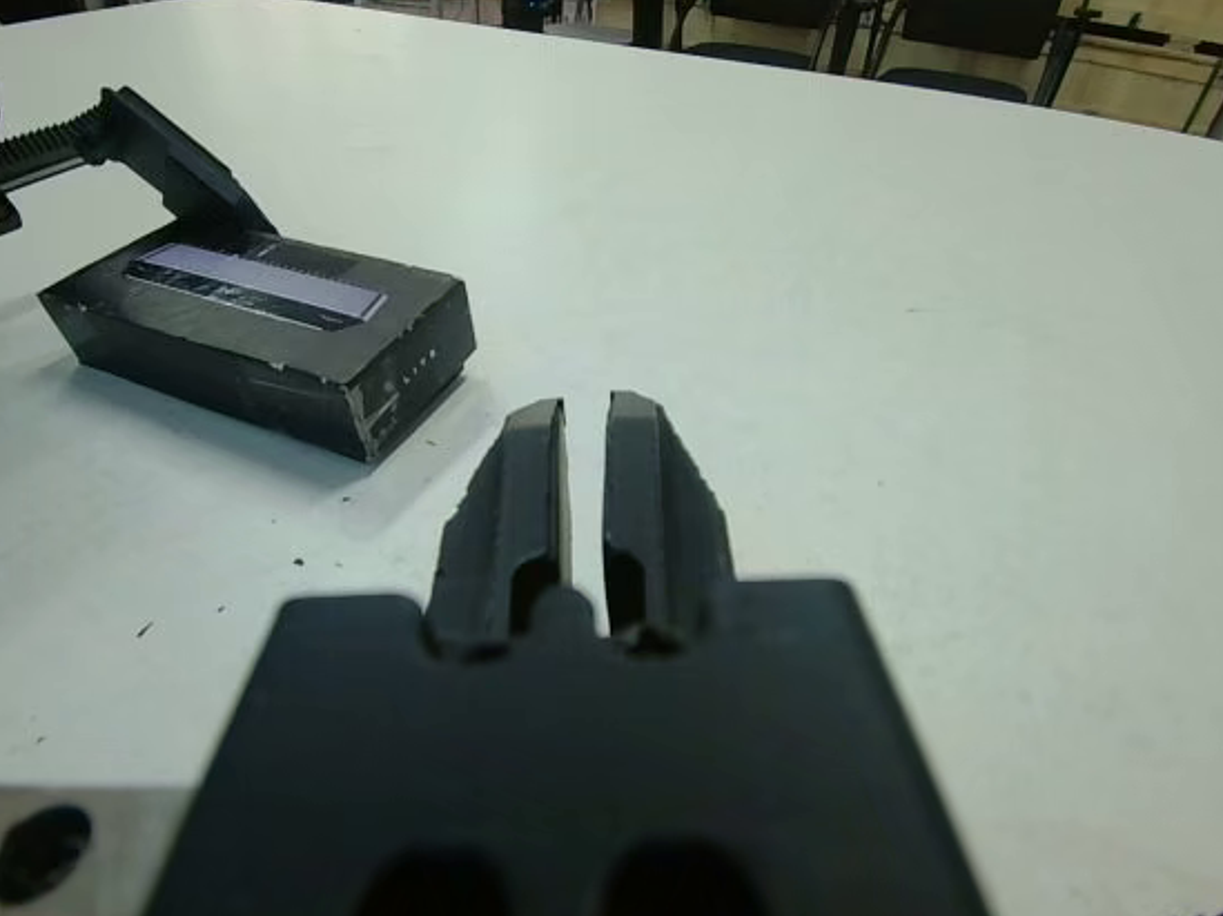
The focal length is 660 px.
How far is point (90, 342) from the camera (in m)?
0.193
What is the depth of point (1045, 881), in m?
0.106
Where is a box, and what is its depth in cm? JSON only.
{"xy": [326, 346], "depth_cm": 16.9}
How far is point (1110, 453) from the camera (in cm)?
19.0
